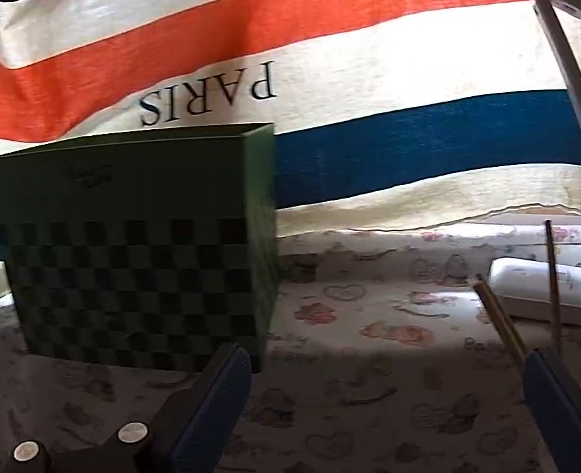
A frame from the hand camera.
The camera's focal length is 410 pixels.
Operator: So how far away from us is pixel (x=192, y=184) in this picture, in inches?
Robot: Pixel (x=192, y=184) sits about 7.8 inches away.
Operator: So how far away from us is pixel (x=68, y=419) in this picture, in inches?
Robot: Pixel (x=68, y=419) sits about 11.1 inches away.
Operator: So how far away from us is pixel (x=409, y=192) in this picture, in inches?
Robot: Pixel (x=409, y=192) sits about 13.2 inches away.
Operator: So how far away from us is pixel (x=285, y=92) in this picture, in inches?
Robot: Pixel (x=285, y=92) sits about 13.3 inches away.
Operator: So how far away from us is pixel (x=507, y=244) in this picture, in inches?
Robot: Pixel (x=507, y=244) sits about 13.3 inches away.
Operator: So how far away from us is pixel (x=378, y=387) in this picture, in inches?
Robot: Pixel (x=378, y=387) sits about 9.9 inches away.
